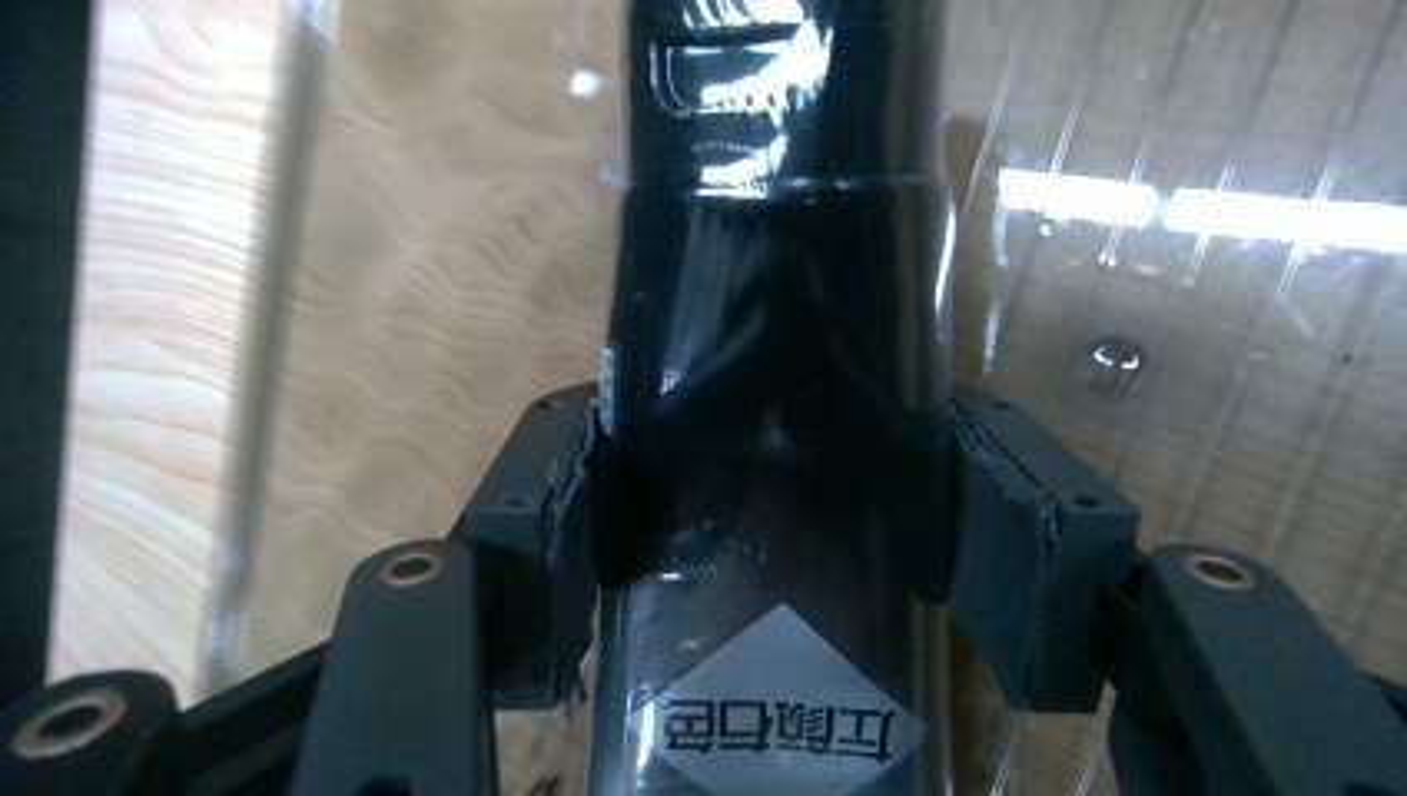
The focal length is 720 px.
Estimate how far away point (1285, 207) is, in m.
0.092
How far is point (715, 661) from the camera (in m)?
0.077
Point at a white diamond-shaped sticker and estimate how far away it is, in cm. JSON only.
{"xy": [774, 721], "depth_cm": 7.8}
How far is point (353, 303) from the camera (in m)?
0.178
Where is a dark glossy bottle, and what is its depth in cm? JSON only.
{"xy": [774, 538], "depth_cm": 7.6}
